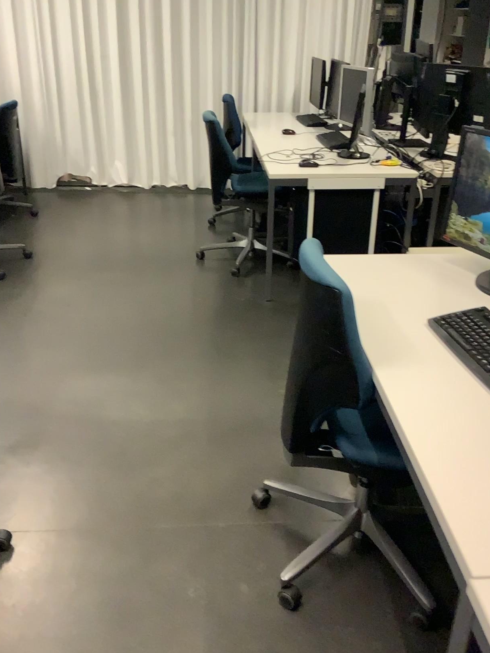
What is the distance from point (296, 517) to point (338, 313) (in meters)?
0.88

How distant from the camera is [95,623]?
1.71 meters

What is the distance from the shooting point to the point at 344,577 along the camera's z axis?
6.07 feet

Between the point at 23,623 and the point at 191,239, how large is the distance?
10.6ft

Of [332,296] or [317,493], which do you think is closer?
[332,296]

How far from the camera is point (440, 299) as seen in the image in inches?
72.5

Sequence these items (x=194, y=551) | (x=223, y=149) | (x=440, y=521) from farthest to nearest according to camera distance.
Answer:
(x=223, y=149), (x=194, y=551), (x=440, y=521)

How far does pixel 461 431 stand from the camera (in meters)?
1.27

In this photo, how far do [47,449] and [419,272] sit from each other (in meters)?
1.47

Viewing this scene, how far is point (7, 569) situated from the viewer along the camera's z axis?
187cm

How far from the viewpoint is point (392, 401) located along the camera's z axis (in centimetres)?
138

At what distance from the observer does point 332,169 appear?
344 cm

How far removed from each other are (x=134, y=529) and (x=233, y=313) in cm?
165

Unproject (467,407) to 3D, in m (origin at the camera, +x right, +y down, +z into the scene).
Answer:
(0.47, 0.17, 1.35)

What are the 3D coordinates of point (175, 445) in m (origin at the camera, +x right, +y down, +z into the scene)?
(-0.26, 0.45, 2.42)

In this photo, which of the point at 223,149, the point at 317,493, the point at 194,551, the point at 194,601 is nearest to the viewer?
the point at 194,601

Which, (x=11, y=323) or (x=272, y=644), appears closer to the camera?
(x=272, y=644)

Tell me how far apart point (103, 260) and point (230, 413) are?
6.45ft

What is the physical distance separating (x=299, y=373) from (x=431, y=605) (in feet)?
2.34

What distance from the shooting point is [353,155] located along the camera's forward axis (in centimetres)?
387

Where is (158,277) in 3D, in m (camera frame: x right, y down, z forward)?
(-0.54, -0.30, 3.94)

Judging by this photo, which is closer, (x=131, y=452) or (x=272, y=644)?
(x=272, y=644)

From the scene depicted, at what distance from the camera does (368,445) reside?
1.67 meters
